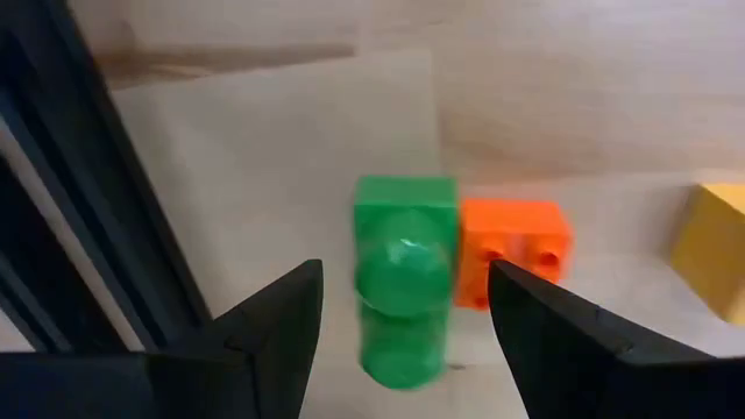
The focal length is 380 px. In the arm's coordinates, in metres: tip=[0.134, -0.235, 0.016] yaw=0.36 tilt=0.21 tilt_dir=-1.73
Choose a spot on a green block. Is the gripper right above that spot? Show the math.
Green block: pixel (403, 279)
Going straight down, the gripper lands at: (409, 278)
Offset right in the picture ≈ -0.002 m
Offset up in the picture ≈ 0.006 m
Picture right, in the arm's axes = (cos(yaw), sin(yaw)) = (cos(0.36), sin(0.36)) = (0.936, 0.352)
Picture up, in the arm's axes = (-sin(yaw), cos(yaw)) = (-0.352, 0.936)
Move = offset right * picture right + offset up * picture up = -0.002 * (0.936, 0.352) + 0.006 * (-0.352, 0.936) = (-0.004, 0.005) m
Target = tip + move = (0.134, -0.235) + (-0.004, 0.005) = (0.130, -0.230) m
Distance to move = sqrt((-0.004)^2 + 0.005^2) = 0.006 m
Lined up (within 0.02 m)? 0.006 < 0.02, so yes
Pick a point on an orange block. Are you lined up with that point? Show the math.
Orange block: pixel (512, 250)
Going straight down, the gripper lands at: (409, 278)
Offset right in the picture ≈ 0.028 m
Offset up in the picture ≈ 0.007 m
Picture right, in the arm's axes = (cos(yaw), sin(yaw)) = (cos(0.36), sin(0.36)) = (0.936, 0.352)
Picture up, in the arm's axes = (-sin(yaw), cos(yaw)) = (-0.352, 0.936)
Move = offset right * picture right + offset up * picture up = 0.028 * (0.936, 0.352) + 0.007 * (-0.352, 0.936) = (0.024, 0.016) m
Target = tip + move = (0.134, -0.235) + (0.024, 0.016) = (0.158, -0.219) m
Distance to move = sqrt(0.024^2 + 0.016^2) = 0.029 m
Lined up (within 0.02 m)? 0.029 >= 0.02, so no
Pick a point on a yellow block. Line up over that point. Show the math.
Yellow block: pixel (712, 247)
Going straight down, the gripper lands at: (409, 278)
Offset right in the picture ≈ 0.090 m
Offset up in the picture ≈ 0.006 m
Picture right, in the arm's axes = (cos(yaw), sin(yaw)) = (cos(0.36), sin(0.36)) = (0.936, 0.352)
Picture up, in the arm's axes = (-sin(yaw), cos(yaw)) = (-0.352, 0.936)
Move = offset right * picture right + offset up * picture up = 0.090 * (0.936, 0.352) + 0.006 * (-0.352, 0.936) = (0.082, 0.037) m
Target = tip + move = (0.134, -0.235) + (0.082, 0.037) = (0.216, -0.198) m
Distance to move = sqrt(0.082^2 + 0.037^2) = 0.090 m
Lined up before the move (within 0.02 m)? 0.090 >= 0.02, so no
